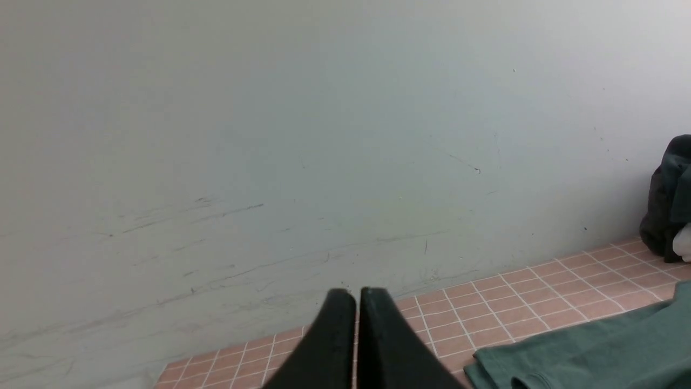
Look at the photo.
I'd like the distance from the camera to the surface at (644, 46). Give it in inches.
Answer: Depth: 28.5 in.
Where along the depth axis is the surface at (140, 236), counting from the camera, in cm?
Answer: Maybe 75.6 cm.
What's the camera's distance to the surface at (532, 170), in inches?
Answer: I'd say 30.5 in.
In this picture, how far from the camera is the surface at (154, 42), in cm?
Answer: 66.4 cm or so.
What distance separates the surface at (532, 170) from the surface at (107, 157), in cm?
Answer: They're about 64.4 cm apart.
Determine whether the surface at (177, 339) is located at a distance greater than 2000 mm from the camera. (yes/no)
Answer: no
